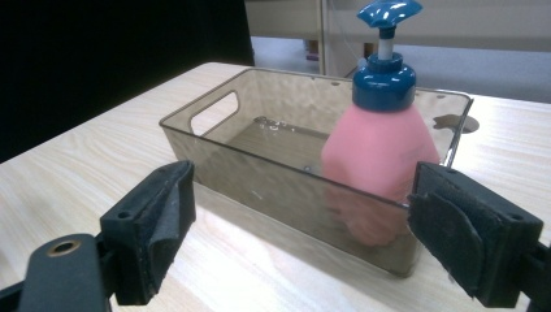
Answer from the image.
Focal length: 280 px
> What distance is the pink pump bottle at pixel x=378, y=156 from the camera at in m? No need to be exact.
0.17
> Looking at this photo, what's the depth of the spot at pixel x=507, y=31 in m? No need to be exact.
1.16
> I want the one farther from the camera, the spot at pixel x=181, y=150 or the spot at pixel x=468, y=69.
spot at pixel x=468, y=69
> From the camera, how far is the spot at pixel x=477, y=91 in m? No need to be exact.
1.55
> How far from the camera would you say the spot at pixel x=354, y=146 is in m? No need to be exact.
0.18
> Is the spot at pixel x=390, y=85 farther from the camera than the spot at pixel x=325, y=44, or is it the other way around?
spot at pixel x=325, y=44
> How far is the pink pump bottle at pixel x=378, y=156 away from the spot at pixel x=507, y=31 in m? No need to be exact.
1.43
